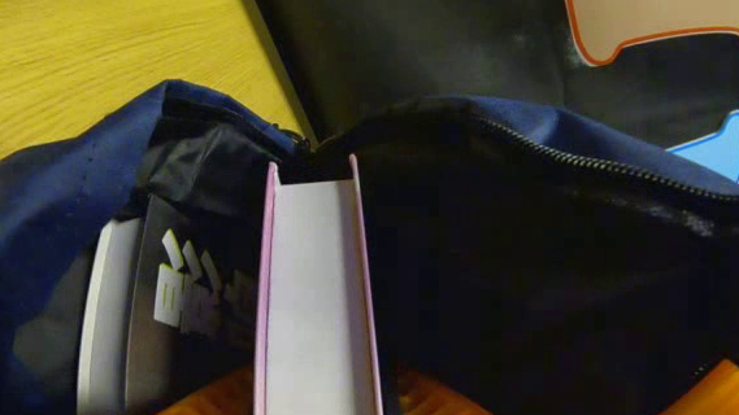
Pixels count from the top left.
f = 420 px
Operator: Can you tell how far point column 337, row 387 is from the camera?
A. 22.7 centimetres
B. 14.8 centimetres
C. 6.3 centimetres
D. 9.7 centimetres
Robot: D. 9.7 centimetres
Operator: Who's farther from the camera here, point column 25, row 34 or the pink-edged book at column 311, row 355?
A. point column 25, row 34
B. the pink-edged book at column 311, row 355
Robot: A. point column 25, row 34
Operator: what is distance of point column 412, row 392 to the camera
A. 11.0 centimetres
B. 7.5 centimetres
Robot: A. 11.0 centimetres
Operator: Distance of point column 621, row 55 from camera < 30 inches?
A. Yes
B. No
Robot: A. Yes
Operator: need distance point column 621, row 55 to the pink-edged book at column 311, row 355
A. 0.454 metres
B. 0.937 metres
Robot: A. 0.454 metres
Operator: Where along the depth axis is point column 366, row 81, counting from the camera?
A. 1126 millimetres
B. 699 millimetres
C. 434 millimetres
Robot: C. 434 millimetres
